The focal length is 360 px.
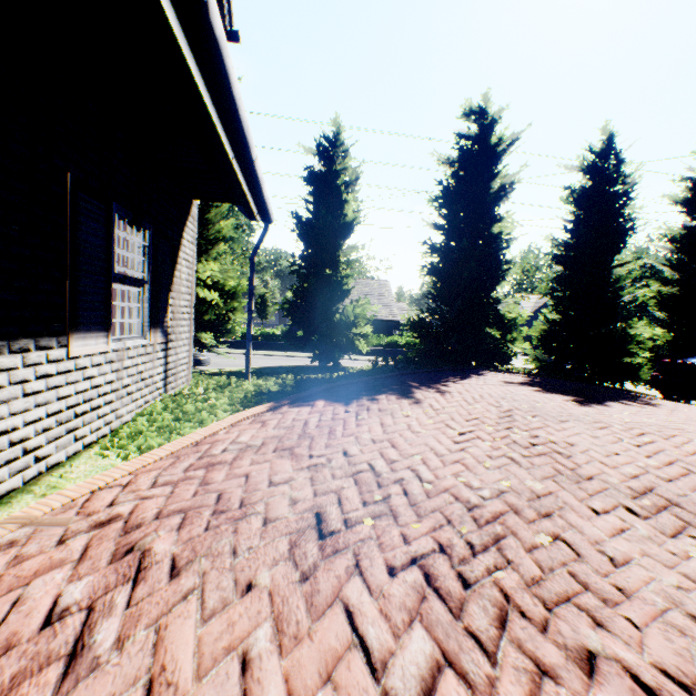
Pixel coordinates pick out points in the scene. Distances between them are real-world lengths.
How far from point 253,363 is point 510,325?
49.4 feet

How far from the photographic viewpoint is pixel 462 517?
267 cm

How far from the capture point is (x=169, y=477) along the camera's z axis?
306 cm

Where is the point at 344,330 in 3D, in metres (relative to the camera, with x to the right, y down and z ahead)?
(-0.12, -0.64, 13.13)

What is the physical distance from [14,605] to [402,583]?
1.95 metres

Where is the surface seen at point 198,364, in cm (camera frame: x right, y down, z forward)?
(-741, 84, 1761)

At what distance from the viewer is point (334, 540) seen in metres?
2.35

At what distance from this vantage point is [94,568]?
2.00 metres

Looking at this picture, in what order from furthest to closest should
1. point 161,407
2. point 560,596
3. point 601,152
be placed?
point 601,152 → point 161,407 → point 560,596

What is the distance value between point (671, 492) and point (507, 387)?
16.1 ft

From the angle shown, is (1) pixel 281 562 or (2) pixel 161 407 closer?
(1) pixel 281 562

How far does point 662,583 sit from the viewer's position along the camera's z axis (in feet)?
6.85

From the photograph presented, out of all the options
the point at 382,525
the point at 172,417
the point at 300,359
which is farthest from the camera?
the point at 300,359

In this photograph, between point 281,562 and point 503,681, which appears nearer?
point 503,681

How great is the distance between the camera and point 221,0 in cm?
633

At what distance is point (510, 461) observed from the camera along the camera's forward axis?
3.73 metres

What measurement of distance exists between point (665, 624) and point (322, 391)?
200 inches

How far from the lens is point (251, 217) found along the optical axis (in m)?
6.52

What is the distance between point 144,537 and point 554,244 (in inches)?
689

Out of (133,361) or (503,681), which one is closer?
(503,681)

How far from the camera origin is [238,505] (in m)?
2.70

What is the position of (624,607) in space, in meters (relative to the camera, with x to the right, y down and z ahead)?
(1.49, 1.40, 1.90)

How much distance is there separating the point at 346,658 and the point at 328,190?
1352 cm
